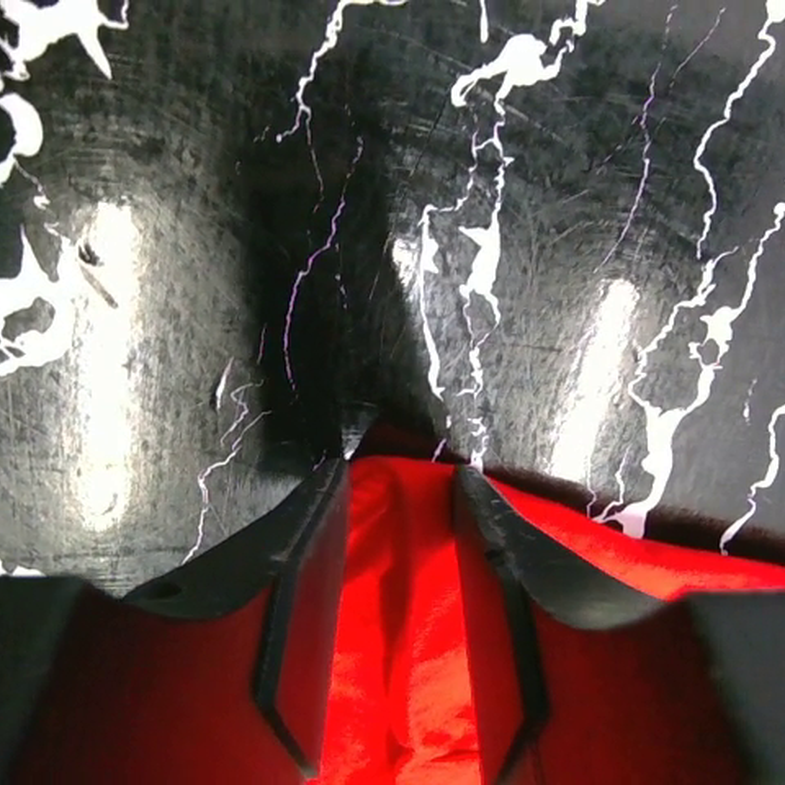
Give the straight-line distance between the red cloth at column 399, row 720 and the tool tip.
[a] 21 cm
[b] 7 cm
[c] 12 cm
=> b
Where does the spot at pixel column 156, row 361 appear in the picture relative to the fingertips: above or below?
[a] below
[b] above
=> b
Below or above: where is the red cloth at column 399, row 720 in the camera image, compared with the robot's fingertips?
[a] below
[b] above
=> a
